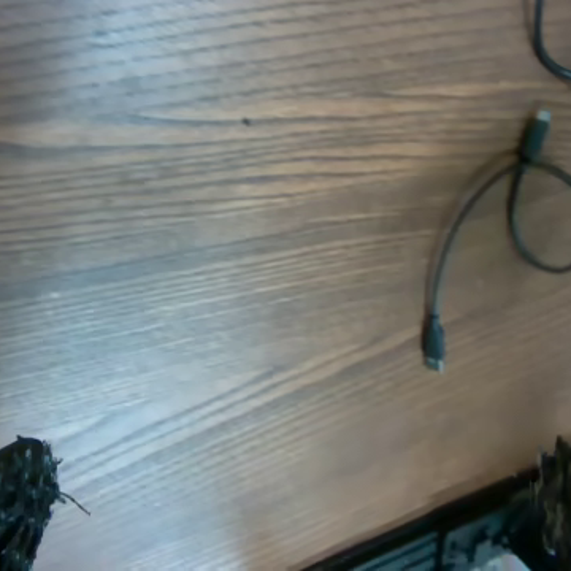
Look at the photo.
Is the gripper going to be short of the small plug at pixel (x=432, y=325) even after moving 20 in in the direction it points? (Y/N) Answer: N.
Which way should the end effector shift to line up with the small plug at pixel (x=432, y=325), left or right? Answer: Right, no doubt.
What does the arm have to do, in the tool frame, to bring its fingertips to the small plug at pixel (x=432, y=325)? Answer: Go 3.6 in to the right, 4.6 in down and 9.9 in forward.
